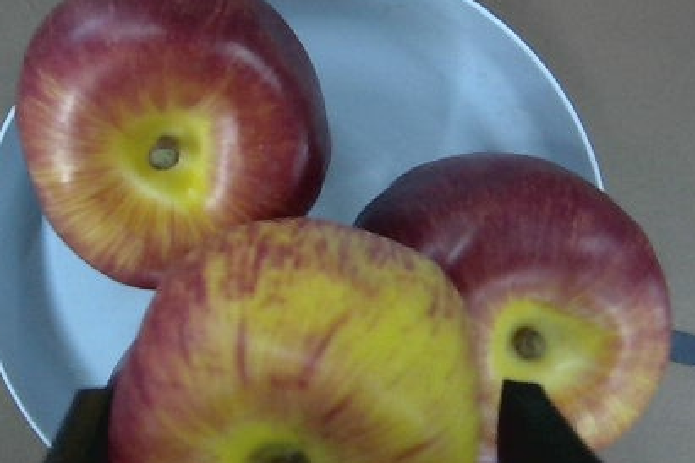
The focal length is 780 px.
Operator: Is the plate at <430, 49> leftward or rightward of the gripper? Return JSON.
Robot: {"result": "right"}
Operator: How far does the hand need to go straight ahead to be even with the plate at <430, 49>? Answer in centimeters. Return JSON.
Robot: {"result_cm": 7.5}
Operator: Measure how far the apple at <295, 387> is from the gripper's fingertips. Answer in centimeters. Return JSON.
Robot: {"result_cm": 4.5}
